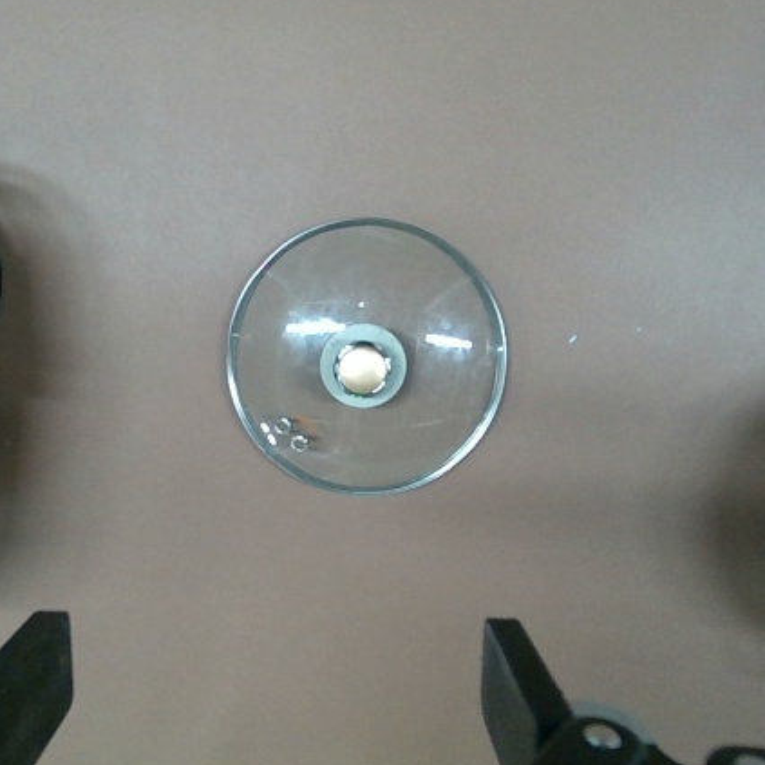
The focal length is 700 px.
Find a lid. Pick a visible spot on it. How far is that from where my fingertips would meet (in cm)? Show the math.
Where the fingertips would meet: at (278, 656), depth ≈ 16.4 cm
Lid: at (371, 351), depth ≈ 56.2 cm
Forward = object depth - fingertip depth = 56.2 - 16.4 = 39.8 cm
Right of the fingertips ≈ 5.0 cm
Down from the fingertips ≈ -9.4 cm
Straight-line distance = √(forward² + right² + down²) = √(39.8² + 5.0² + (-9.4)²) = 41.2 cm
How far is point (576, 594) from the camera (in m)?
0.626
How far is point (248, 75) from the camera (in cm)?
58.2
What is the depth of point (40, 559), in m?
0.657
